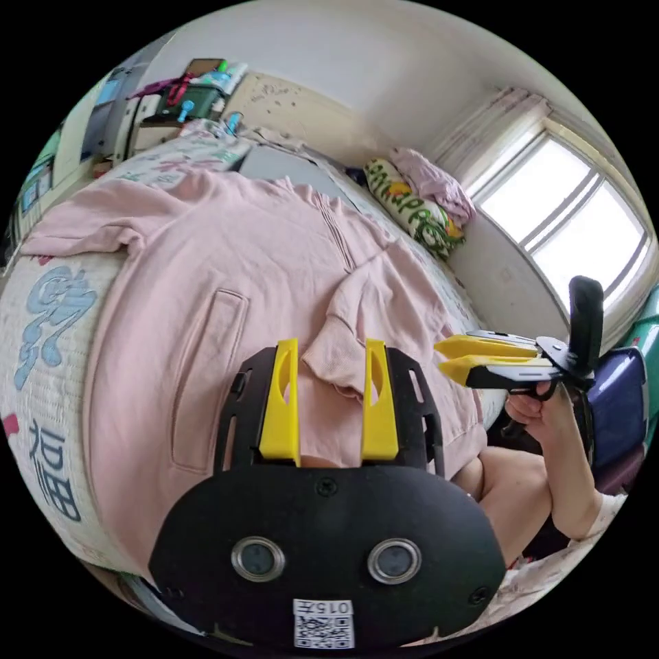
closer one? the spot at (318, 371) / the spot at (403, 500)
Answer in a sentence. The spot at (403, 500) is the nearer one.
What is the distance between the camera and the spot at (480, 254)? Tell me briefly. Depth: 1245 millimeters.
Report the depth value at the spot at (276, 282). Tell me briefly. Around 248 millimeters.
